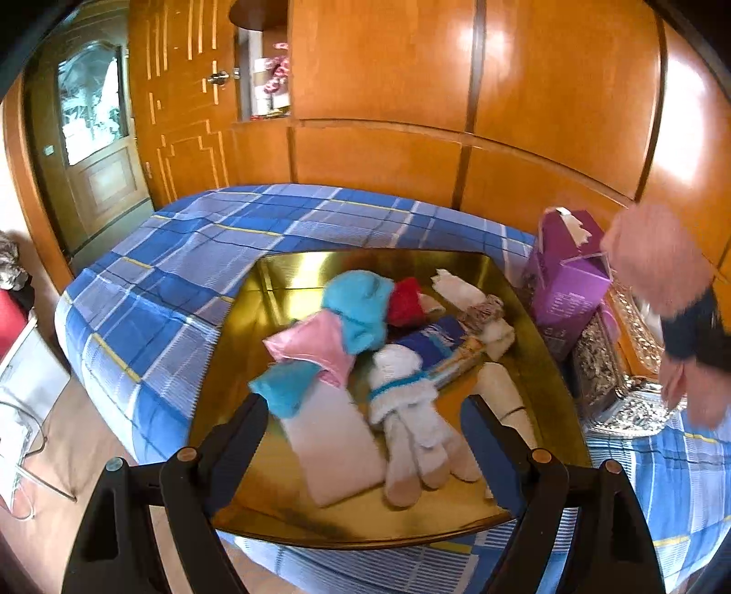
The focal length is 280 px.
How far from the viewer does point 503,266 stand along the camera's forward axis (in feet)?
1.245

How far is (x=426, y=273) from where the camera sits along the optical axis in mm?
327

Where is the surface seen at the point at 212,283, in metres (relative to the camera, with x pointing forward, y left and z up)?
(0.344, 0.207, 0.048)

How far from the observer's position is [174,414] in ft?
0.694

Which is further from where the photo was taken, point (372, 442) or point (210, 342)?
point (210, 342)

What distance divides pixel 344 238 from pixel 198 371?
284 mm

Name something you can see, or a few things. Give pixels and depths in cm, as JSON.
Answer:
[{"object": "bed", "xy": [192, 255], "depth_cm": 39.6}]

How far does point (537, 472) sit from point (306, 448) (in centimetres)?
15.7

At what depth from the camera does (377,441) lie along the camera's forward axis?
199mm

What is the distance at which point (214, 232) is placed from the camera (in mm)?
450

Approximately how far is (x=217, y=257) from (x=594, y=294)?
487 millimetres

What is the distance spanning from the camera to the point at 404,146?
48.2 cm

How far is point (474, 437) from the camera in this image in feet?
0.303

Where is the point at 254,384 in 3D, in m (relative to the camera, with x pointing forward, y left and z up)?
(0.181, 0.075, -0.046)

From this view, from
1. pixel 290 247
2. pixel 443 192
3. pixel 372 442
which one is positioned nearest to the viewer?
pixel 372 442

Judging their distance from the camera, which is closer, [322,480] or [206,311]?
[322,480]

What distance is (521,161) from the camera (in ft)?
1.340

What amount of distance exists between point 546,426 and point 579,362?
3.26 inches
